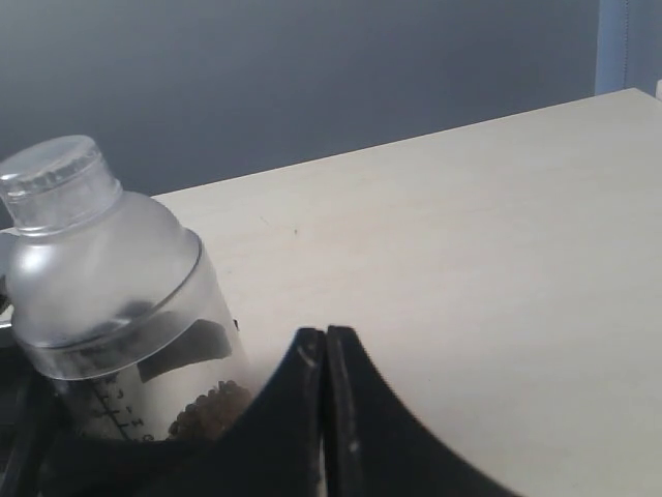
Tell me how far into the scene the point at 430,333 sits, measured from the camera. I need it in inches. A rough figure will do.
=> 14in.
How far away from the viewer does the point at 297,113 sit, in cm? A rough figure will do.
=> 100cm.
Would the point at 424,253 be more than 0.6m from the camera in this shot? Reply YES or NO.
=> NO.
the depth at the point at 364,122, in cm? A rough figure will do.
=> 101cm.
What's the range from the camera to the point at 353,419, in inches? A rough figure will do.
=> 3in.
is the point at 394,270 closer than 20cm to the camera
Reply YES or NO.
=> NO.
